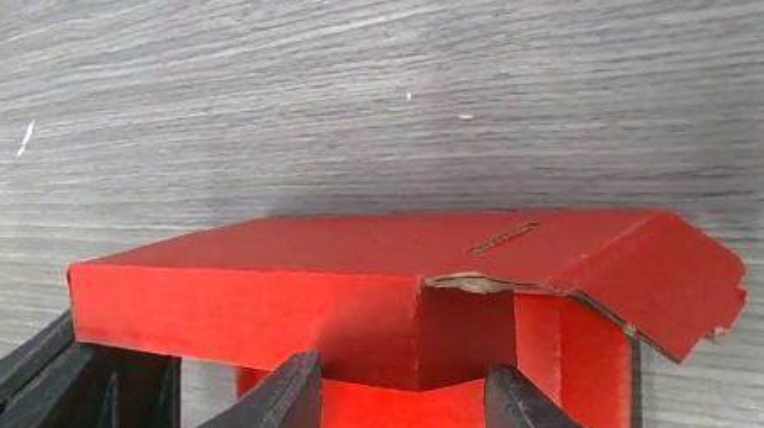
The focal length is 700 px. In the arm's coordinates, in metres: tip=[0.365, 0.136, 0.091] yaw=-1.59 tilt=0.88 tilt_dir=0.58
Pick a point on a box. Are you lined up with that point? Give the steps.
Box: at (375, 291)
Where the gripper would land if lowered straight down: (400, 374)
Error right in the picture ≈ -0.003 m
Error up in the picture ≈ 0.019 m
Picture right, in the arm's axes = (cos(yaw), sin(yaw)) = (cos(-1.59), sin(-1.59)) = (-0.019, -1.000)
Picture up, in the arm's axes = (-sin(yaw), cos(yaw)) = (1.000, -0.019)
Move = error right × picture right + error up × picture up = -0.003 × (-0.019, -1.000) + 0.019 × (1.000, -0.019) = (0.019, 0.003) m
Target = tip + move = (0.365, 0.136) + (0.019, 0.003) = (0.384, 0.139) m
Length of the move = √(0.019² + 0.003²) = 0.019 m
Lined up (within 0.02 m)? 0.019 < 0.02, so yes
